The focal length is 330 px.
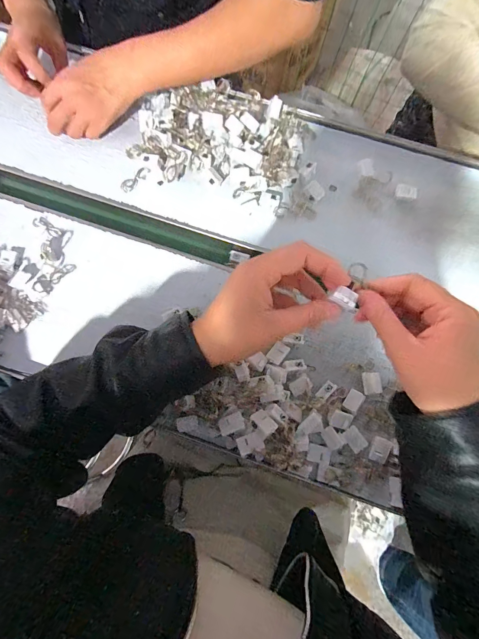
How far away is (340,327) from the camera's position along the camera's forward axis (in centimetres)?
42.2

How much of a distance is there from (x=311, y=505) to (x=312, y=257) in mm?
457

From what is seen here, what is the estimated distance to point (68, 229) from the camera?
18.00 inches

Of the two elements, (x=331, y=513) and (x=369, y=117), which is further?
(x=369, y=117)

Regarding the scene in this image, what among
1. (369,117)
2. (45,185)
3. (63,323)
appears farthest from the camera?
(369,117)

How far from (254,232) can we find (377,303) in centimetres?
24.2

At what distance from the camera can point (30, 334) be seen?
1.379ft

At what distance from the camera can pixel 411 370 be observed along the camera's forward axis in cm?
25.2

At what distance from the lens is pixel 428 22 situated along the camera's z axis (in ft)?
1.466

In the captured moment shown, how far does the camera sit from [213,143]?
452mm

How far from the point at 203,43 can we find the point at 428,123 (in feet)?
1.377

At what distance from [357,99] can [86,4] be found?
120.1cm

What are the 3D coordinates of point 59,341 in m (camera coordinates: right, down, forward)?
(-0.231, 0.028, 0.420)

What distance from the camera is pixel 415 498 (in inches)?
11.18

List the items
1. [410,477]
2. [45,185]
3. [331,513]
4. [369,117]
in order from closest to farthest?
[410,477] < [45,185] < [331,513] < [369,117]

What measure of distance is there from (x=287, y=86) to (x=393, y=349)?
1.403 meters

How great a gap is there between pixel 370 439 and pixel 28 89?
62.2 centimetres

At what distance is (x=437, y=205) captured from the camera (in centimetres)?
45.9

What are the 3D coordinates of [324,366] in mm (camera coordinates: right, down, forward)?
(107, 59, 413)

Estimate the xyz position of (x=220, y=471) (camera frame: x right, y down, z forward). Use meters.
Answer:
(-0.029, 0.232, 0.498)

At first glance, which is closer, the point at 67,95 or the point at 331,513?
the point at 67,95

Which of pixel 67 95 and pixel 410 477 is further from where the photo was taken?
pixel 67 95

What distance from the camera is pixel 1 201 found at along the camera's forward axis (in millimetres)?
466
